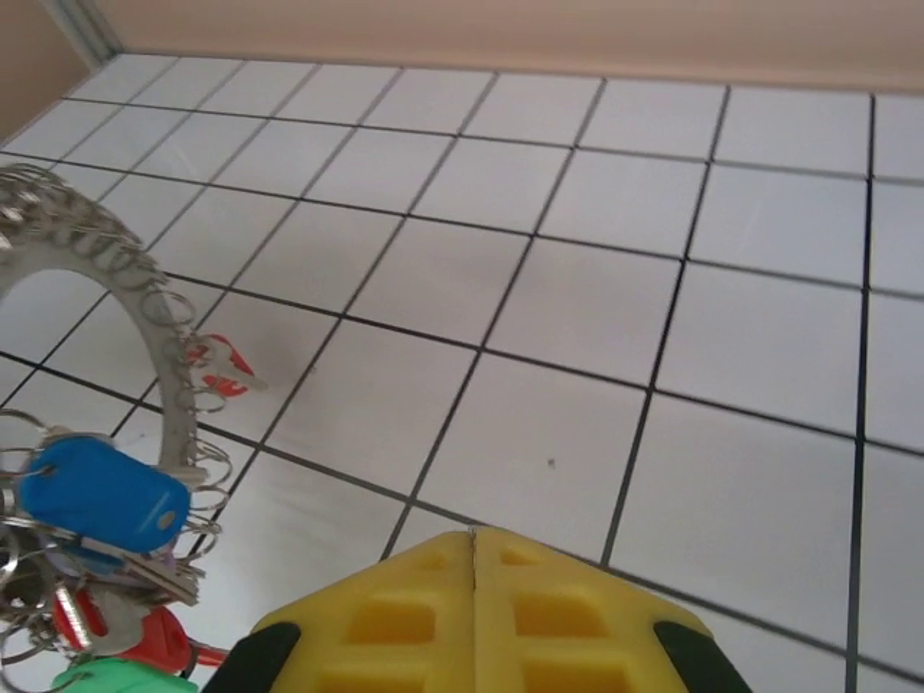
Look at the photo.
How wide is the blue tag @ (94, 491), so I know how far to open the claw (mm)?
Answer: 23 mm
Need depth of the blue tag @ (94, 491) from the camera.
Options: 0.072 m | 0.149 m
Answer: 0.149 m
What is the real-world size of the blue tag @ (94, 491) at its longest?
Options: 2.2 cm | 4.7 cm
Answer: 4.7 cm
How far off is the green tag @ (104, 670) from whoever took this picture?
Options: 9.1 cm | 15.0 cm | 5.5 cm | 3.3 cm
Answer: 15.0 cm
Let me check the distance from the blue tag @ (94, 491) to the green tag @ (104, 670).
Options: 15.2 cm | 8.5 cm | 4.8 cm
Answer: 4.8 cm
